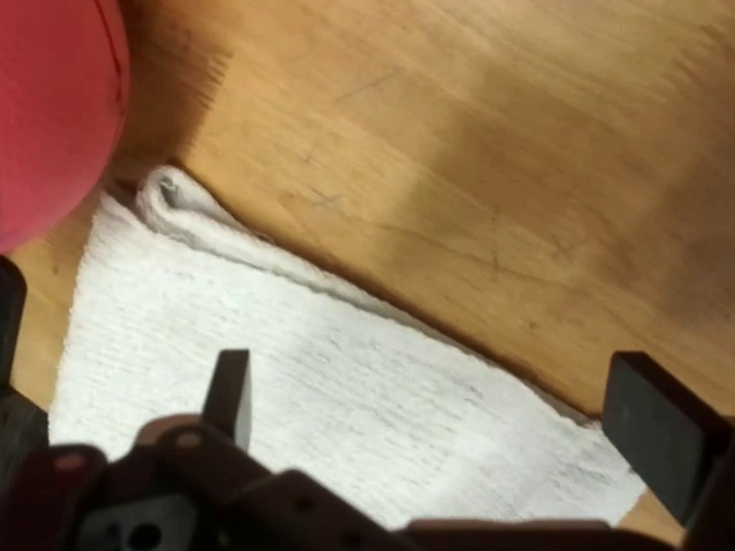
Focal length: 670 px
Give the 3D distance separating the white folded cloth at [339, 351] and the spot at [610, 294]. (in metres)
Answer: I get 0.090 m.
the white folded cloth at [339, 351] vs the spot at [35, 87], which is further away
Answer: I'd go with the white folded cloth at [339, 351].
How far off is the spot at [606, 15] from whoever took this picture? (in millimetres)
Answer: About 171 mm.
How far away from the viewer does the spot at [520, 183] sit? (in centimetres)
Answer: Maybe 19.7 cm.
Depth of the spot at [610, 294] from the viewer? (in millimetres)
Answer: Roughly 202 mm from the viewpoint.
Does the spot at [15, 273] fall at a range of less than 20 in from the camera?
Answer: Yes
